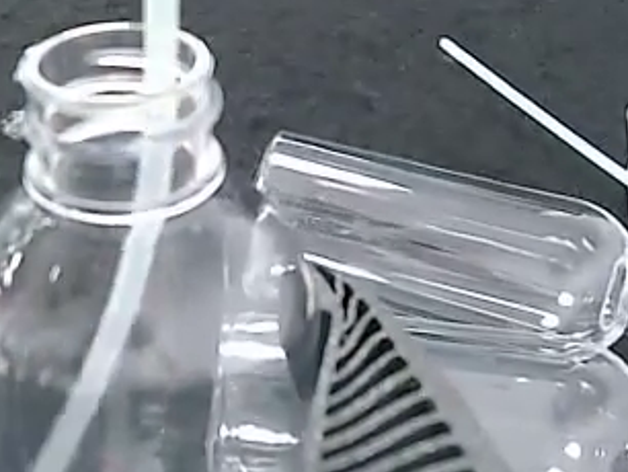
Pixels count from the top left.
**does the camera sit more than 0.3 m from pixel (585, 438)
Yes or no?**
No.

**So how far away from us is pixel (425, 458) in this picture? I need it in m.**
0.099 m.

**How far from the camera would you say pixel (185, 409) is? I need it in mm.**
109 mm.

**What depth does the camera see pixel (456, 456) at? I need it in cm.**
9.8 cm.

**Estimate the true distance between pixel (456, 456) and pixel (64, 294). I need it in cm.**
4.6 cm.

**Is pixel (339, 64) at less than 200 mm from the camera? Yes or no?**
No.

